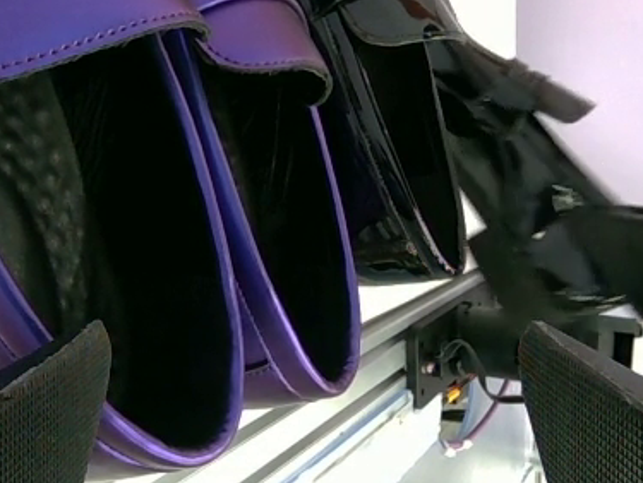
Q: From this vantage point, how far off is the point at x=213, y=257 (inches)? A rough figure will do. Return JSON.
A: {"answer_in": 8}
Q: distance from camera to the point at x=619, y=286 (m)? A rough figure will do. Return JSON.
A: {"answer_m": 0.41}
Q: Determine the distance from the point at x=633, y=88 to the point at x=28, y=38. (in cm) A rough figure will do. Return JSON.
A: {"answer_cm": 79}
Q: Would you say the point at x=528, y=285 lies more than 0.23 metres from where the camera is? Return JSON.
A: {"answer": true}
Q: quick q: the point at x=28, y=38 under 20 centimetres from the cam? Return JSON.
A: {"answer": true}
